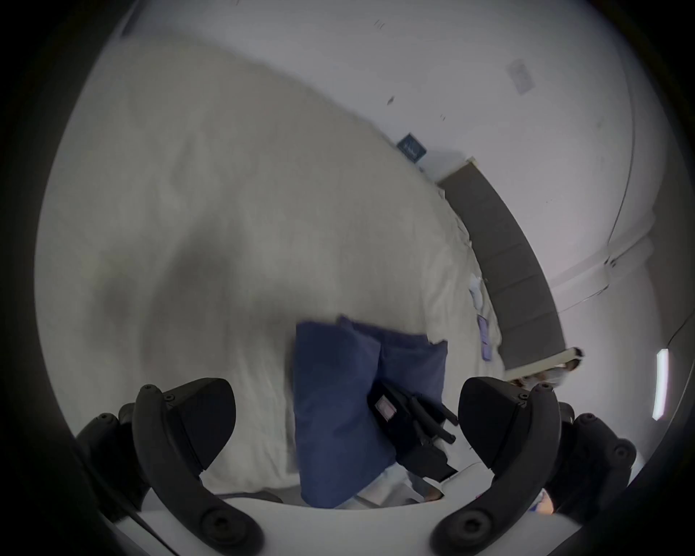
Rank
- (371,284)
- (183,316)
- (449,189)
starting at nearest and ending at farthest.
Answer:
(183,316), (371,284), (449,189)

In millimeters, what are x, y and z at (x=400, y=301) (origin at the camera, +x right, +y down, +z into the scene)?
(84, 36, 319)

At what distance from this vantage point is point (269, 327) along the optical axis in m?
0.160

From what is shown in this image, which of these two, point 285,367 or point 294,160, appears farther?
point 294,160

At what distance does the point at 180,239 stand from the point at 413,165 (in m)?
1.087

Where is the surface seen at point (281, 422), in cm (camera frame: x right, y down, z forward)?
(-5.3, 11.4, 13.1)

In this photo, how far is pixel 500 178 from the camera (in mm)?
1122

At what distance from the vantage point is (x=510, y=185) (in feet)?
3.805

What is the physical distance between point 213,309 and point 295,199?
16.3 cm

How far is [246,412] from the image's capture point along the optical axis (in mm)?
118

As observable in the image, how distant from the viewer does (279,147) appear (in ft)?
0.816

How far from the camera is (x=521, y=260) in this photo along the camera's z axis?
0.649 m

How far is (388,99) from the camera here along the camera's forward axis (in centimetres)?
75.8

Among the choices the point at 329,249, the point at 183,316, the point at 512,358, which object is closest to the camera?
the point at 183,316

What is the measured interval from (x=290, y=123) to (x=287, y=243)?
265 mm

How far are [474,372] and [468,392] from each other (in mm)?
553

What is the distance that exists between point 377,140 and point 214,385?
0.835m

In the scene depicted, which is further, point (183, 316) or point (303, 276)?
point (303, 276)

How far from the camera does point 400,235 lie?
1.327 ft

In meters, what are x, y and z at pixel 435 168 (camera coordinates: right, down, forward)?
(0.561, -0.710, 1.129)

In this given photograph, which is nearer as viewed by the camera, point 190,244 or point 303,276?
point 190,244

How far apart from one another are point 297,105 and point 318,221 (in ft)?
1.157

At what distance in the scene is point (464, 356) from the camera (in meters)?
0.454
